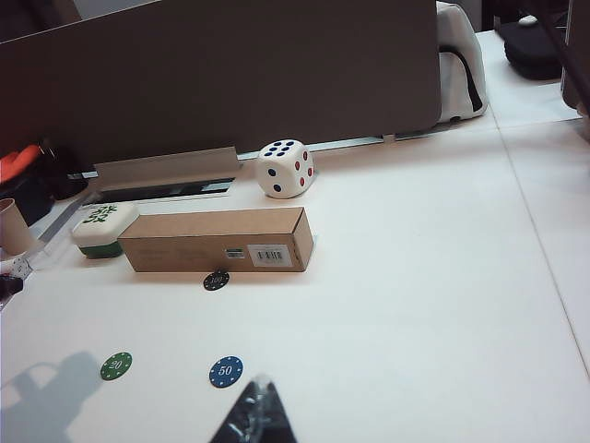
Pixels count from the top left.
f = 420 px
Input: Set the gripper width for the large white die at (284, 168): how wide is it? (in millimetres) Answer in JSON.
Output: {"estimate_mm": 107}
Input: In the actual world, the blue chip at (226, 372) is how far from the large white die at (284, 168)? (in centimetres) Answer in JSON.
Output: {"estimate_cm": 36.5}
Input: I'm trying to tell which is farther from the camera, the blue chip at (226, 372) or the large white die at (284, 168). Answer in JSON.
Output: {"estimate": "large white die"}
